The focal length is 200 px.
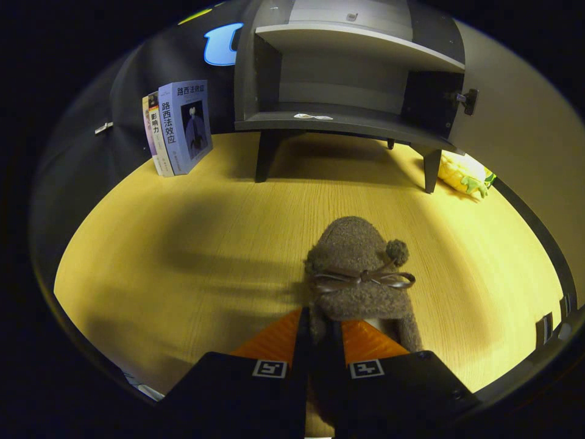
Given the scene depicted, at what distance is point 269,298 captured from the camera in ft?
0.593

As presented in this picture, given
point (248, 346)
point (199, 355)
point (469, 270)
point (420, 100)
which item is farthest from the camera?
point (420, 100)

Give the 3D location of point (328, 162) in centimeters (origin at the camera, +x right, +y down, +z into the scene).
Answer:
(7.4, -14.1, 40.7)

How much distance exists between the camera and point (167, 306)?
172 millimetres

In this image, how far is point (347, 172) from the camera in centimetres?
36.9

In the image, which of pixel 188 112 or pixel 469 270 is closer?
pixel 469 270

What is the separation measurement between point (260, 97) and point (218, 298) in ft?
1.254

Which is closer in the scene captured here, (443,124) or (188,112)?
(443,124)

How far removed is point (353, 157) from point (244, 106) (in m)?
0.285

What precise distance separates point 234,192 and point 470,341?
1.349 feet

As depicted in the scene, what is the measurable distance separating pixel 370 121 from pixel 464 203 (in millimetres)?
258

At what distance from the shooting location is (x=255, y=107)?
301 millimetres

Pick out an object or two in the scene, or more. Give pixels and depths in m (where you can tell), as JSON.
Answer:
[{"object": "brown fuzzy shoe", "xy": [363, 271]}, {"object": "dark knob", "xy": [467, 99]}, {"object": "small pale scrap", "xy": [306, 116], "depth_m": 0.279}, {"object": "wooden floor", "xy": [184, 244], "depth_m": 0.244}, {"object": "shoe cabinet", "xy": [348, 80], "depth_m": 0.411}, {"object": "cabinet stand books", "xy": [179, 128], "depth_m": 0.341}]

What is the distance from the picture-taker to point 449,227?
23.9cm

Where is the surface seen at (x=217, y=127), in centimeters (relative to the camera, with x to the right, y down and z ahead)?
(-30.3, -40.2, 65.9)

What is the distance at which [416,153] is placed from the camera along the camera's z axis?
0.479 metres

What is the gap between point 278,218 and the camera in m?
0.273

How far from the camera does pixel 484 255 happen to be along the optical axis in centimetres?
18.6
